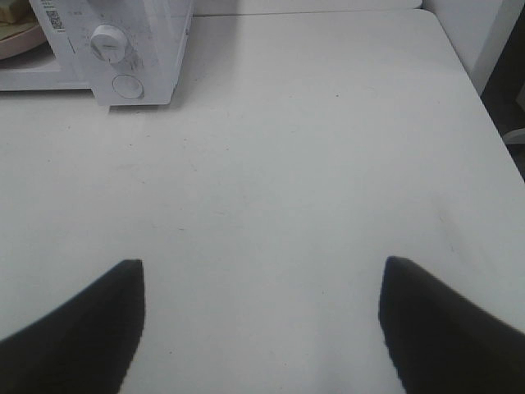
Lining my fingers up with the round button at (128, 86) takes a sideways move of 6.1 in to the left.
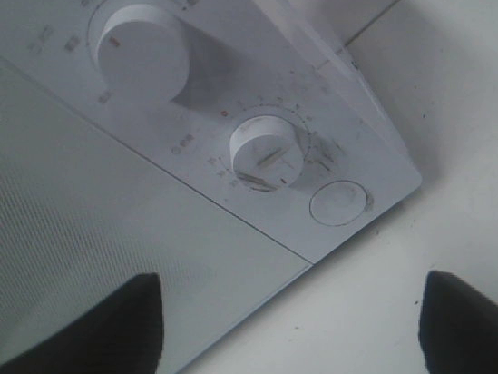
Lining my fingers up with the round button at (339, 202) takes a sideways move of 1.3 in to the right.
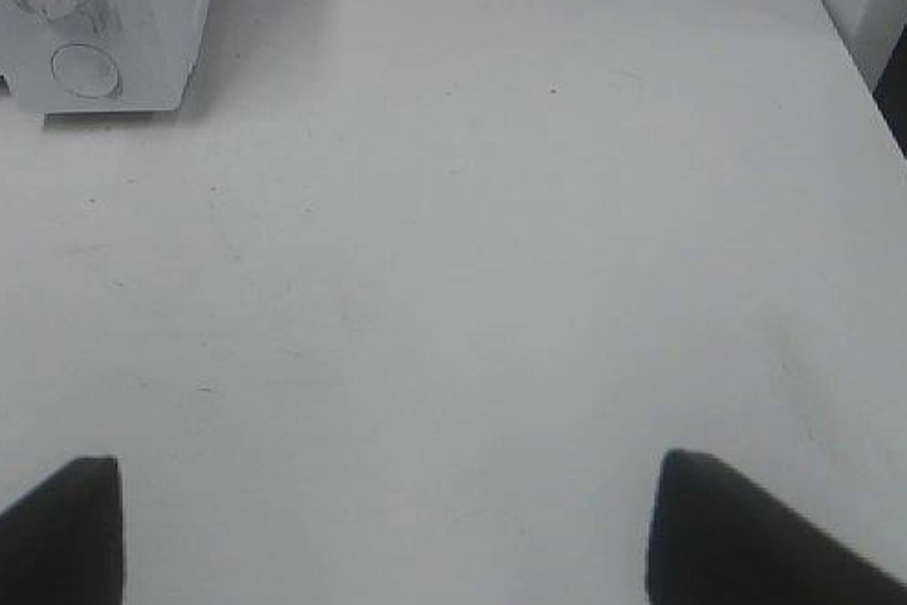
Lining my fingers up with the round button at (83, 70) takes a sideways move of 6.1 in to the left.
